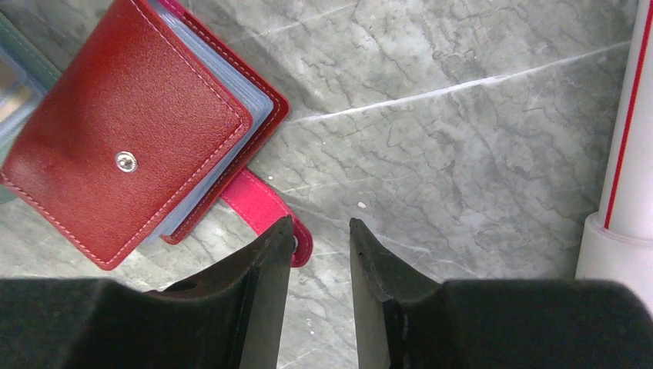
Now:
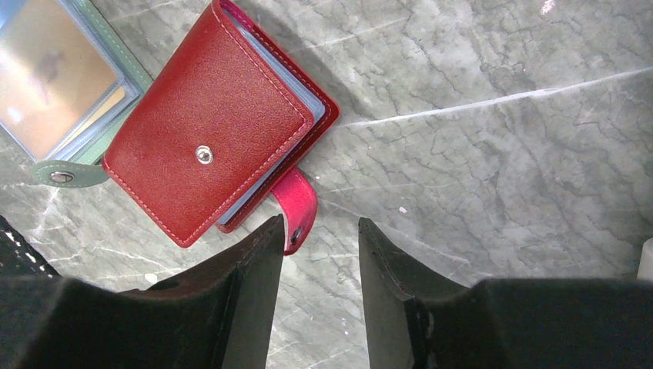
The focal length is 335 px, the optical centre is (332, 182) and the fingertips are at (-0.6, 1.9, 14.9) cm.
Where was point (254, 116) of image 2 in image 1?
[182, 116]
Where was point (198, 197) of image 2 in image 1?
[121, 210]
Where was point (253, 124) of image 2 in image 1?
[182, 126]
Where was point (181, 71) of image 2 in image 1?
[92, 65]
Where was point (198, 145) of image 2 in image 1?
[118, 151]
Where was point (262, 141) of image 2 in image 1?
[193, 145]
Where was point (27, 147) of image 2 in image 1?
out of view
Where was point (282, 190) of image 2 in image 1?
[234, 193]
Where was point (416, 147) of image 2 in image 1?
[372, 141]
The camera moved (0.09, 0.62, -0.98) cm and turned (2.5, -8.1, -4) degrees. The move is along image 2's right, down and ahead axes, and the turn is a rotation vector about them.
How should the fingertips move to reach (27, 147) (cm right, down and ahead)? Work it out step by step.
In image 1: out of view, so can't triangulate
Estimated depth ≈ 20.1 cm
Right of the camera ≈ -18.6 cm
Down from the camera ≈ -2.1 cm
From the fingertips = (right, down, depth) - fingertips = (-18.6, -2.1, 20.1) - (-0.6, 1.9, 14.9) = (-18.0, -4.0, 5.2) cm
Between the fingers? no
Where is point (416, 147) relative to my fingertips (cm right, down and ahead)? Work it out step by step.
In image 1: (372, 141)
Lens distortion: small
Corrected for the turn = (372, 141) rotated by (-2.5, 8.1, 4) degrees = (423, 159)
Parallax in y = 159 - 147 = 12 px
Pixels from centre = 159 - 182 = -23 px
Depth = (focal length × move down - pixels from centre × move ahead) / parallax = (335 × 0.62 - (-23) × (-0.98)) / 12 = (207.7 - 22.54) / 12 = 185.16 / 12 = 15.4 cm
Right of the camera = (x - centre x) × depth / focal length = (416 - 332) × 15.4 / 335 = 3.9 cm
Down from the camera = (y - centre y) × depth / focal length = (147 - 182) × 15.4 / 335 = -1.6 cm
From the fingertips = (right, down, depth) - fingertips = (3.9, -1.6, 15.4) - (-0.6, 1.9, 14.9) = (4.5, -3.5, 0.5) cm
Between the fingers? no
